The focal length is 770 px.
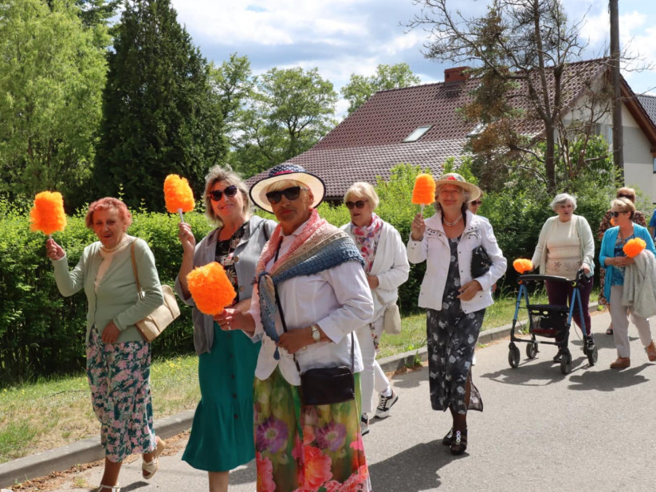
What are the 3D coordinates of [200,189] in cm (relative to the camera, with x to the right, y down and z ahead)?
(-499, -222, 3014)

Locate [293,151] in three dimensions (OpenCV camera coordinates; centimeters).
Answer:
(-283, -779, 6356)

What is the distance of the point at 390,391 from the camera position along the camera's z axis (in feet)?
23.5

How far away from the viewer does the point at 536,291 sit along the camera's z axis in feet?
47.4

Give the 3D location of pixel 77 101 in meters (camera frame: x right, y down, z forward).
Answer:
(-12.64, -7.29, 39.03)

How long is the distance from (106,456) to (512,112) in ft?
51.3

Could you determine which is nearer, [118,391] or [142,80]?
[118,391]

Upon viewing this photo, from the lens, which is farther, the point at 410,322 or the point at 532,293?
the point at 532,293

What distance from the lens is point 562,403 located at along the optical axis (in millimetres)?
7352

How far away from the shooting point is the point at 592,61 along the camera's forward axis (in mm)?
19571

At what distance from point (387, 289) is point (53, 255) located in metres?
2.63

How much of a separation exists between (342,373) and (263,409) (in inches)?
17.5

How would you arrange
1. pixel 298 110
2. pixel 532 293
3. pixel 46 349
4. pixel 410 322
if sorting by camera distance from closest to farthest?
pixel 46 349 < pixel 410 322 < pixel 532 293 < pixel 298 110

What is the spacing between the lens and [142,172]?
28.9 m

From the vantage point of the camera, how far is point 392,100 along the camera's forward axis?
39905 mm

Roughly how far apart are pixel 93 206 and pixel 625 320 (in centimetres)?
650

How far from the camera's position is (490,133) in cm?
1867

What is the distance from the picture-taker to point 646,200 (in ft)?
64.5

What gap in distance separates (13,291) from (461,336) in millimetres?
4993

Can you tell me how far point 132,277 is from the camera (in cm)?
504

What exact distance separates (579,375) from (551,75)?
1227 cm

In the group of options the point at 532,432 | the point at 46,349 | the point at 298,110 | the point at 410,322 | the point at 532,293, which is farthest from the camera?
the point at 298,110

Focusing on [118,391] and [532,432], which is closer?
[118,391]
